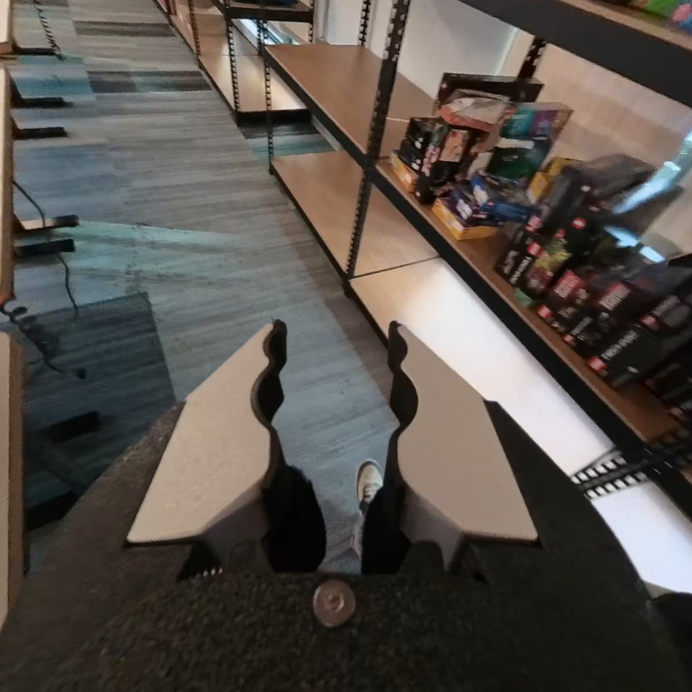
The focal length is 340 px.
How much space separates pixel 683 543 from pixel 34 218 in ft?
10.537

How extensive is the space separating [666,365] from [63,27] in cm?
544.9

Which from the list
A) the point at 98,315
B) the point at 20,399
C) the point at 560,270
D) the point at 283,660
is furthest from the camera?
the point at 98,315

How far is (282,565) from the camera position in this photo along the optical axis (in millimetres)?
596

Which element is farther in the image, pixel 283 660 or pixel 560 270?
pixel 560 270

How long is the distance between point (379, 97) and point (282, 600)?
1.410 metres

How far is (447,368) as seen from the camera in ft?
0.351

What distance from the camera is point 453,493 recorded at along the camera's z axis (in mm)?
68

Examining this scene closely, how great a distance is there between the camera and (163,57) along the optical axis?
342.2 cm

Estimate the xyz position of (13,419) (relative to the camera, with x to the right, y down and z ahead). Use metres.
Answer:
(-0.550, 0.124, 0.553)

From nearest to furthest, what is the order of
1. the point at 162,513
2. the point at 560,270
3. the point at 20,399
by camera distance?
the point at 162,513
the point at 20,399
the point at 560,270

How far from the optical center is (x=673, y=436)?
67.2cm

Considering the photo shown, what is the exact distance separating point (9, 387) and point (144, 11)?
5638mm

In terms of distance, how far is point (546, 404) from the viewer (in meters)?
1.465

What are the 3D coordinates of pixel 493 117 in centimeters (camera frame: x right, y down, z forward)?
(41.0, -63.1, 100.0)

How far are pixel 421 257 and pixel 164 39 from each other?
154.93 inches

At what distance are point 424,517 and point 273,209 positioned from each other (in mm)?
2341

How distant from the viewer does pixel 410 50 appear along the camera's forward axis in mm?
1852

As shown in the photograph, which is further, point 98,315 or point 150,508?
point 98,315

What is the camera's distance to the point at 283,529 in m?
0.578

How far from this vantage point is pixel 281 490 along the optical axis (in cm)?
7.0

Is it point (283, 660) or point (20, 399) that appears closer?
point (283, 660)

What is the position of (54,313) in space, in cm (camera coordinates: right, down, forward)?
(-127.7, -13.7, 149.2)
